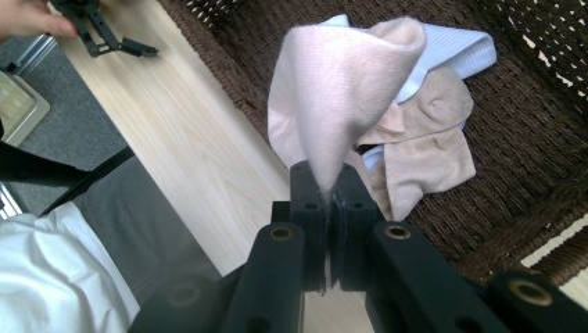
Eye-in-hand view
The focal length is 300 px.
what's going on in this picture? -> a black gripper is holding a pale pinkish sock over a brown woven basket with more socks in it, on a light wood table with a person sitting next to it.
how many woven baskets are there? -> one
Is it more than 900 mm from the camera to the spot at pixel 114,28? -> nope
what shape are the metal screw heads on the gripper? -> round
